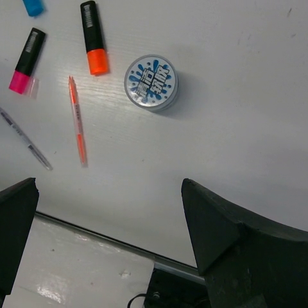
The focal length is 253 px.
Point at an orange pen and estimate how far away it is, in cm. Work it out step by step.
Pixel: (77, 121)
Endpoints: (71, 76), (84, 167)
Apparent span = √((84 − 71)² + (167 − 76)²) = 92 px
True span ≈ 14.4 cm
Distance = focal length × true span / apparent span = 253 × 14.4 / 92 = 39.6 cm
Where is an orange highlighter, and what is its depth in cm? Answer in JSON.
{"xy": [92, 37], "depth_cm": 36.4}
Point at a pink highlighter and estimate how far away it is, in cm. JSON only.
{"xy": [25, 61], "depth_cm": 39.6}
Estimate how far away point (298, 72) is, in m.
0.315
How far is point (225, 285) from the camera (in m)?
0.088
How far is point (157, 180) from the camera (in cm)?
37.7
